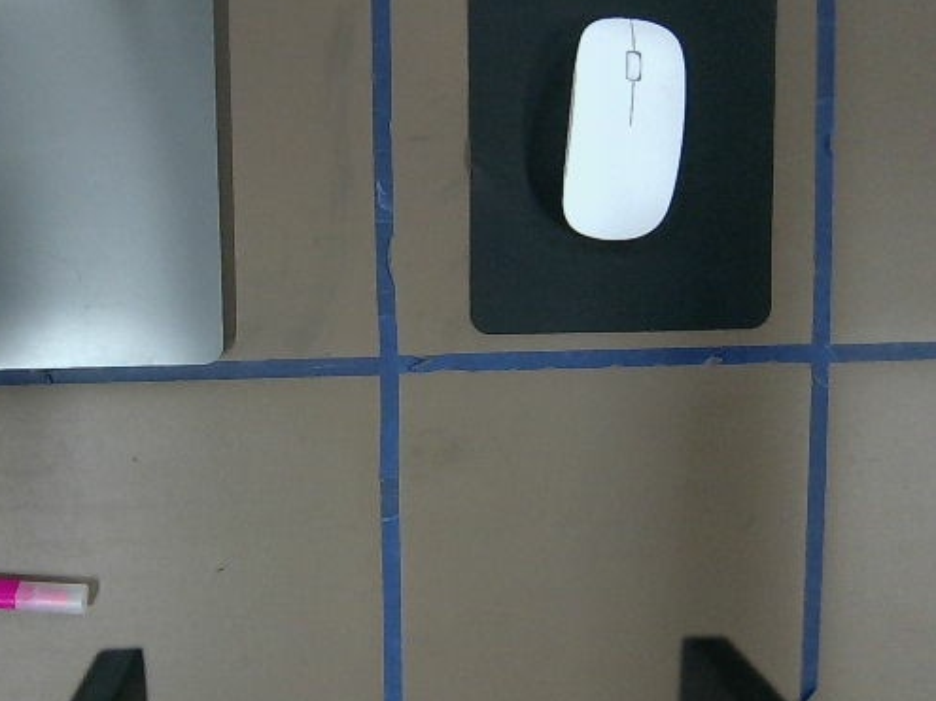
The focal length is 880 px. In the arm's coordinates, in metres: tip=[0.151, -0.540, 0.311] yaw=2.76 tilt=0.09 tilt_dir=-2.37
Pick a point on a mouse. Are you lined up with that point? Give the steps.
Mouse: pixel (630, 72)
Where the gripper would land: (344, 438)
Error right in the picture ≈ 0.146 m
Error up in the picture ≈ 0.186 m
Picture right, in the arm's axes = (cos(yaw), sin(yaw)) = (cos(2.76), sin(2.76)) = (-0.928, 0.372)
Picture up, in the arm's axes = (-sin(yaw), cos(yaw)) = (-0.372, -0.928)
Move = error right × picture right + error up × picture up = 0.146 × (-0.928, 0.372) + 0.186 × (-0.372, -0.928) = (-0.205, -0.118) m
New position = tip + move = (0.151, -0.540) + (-0.205, -0.118) = (-0.054, -0.658) m
Length of the move = √((-0.205)² + (-0.118)²) = 0.237 m
Lined up (within 0.02 m)? 0.237 ≥ 0.02, so no
